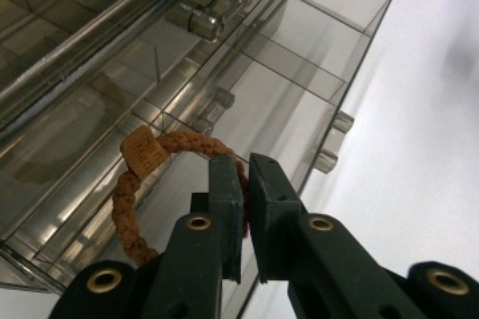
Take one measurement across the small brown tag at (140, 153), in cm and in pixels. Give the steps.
Real size ≈ 1.1 cm
Endpoints: (128, 164), (155, 141)
Size in pixels = sqrt((155 - 128)^2 + (164 - 141)^2) = 35 px
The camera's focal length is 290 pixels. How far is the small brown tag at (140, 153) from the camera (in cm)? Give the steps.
Depth = focal length * real size / size in pixels = 290 * 1.1 / 35 = 9.1 cm
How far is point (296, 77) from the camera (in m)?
0.217
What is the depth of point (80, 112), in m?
0.079
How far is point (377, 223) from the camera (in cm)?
17.2
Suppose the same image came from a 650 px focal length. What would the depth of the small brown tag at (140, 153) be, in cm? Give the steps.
Depth = focal length * real size / size in pixels = 650 * 1.1 / 35 = 20.4 cm
